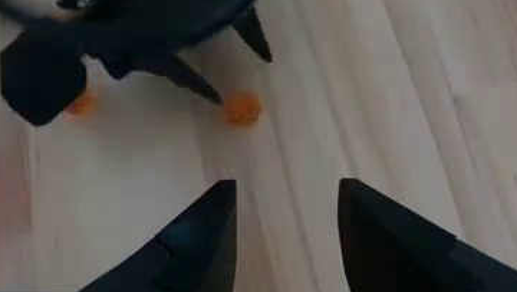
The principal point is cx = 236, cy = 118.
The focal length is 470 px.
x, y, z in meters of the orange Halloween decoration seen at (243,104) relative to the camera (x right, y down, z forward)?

(0.002, -0.010, 0.305)

